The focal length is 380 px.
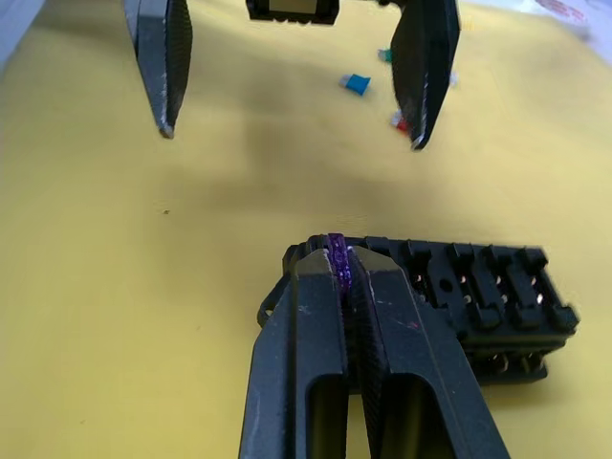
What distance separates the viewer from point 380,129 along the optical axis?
20.7 centimetres

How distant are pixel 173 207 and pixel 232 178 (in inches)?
1.13

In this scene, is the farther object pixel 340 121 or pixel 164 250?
pixel 340 121

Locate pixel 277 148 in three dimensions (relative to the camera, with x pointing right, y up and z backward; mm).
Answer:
(-14, 37, -177)

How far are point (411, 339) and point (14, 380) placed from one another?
0.334 ft

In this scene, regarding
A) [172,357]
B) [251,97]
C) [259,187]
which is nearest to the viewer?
[172,357]

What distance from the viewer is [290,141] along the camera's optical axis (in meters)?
0.183

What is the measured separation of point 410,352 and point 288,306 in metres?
0.023

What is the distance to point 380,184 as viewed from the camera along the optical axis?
0.178m

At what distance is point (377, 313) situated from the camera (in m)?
0.069

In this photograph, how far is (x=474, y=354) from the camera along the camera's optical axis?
0.122m

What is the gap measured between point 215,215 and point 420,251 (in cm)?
7.7

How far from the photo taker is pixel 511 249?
138mm

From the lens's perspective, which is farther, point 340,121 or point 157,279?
point 340,121

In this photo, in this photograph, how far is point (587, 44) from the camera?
40.5cm

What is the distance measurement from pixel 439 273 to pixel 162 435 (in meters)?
0.097

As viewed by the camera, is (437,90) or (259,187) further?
(259,187)

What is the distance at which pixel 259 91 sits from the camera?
20.4 cm

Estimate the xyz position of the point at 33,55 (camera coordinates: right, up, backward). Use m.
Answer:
(-0.135, 0.084, -0.182)

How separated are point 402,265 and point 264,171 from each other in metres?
0.073

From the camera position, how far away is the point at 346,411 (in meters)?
0.062

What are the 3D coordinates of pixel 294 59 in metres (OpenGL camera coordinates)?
(-0.009, 0.105, -0.234)

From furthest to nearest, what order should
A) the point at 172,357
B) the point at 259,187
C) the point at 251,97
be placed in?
the point at 251,97 > the point at 259,187 > the point at 172,357
